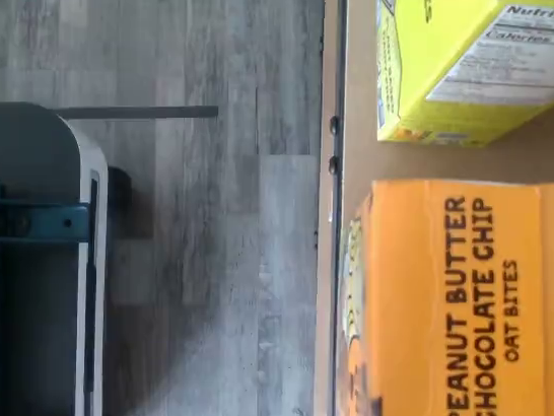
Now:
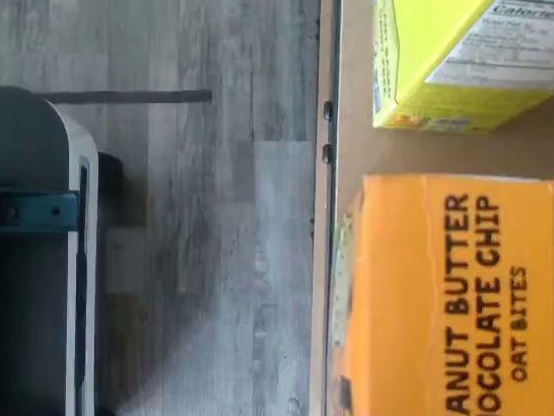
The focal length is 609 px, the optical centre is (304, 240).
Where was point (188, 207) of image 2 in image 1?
[194, 220]
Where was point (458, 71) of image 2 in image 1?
[456, 89]
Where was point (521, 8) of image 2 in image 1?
[511, 33]
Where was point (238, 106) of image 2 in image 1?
[244, 121]
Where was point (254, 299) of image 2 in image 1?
[258, 311]
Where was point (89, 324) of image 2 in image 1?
[98, 333]
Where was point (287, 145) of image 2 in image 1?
[291, 159]
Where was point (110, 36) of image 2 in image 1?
[118, 53]
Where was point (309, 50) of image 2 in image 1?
[313, 66]
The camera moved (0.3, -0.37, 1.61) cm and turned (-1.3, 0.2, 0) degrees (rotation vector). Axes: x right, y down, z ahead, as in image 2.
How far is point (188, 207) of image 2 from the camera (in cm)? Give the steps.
Match in image 1: (194, 220)
Lens distortion: small
With the camera's turn undone = (194, 220) rotated by (1.3, -0.2, 0) degrees = (192, 206)
Disparity in x = 192 - 188 = 4 px, too small to triangulate
Depth ≈ 98.8 cm
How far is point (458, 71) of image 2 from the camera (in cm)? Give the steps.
Match in image 1: (456, 89)
Lens distortion: small
With the camera's turn undone = (456, 89) rotated by (1.3, -0.2, 0) degrees = (455, 74)
Disparity in x = 455 - 458 = -3 px, too small to triangulate
Depth ≈ 18.3 cm
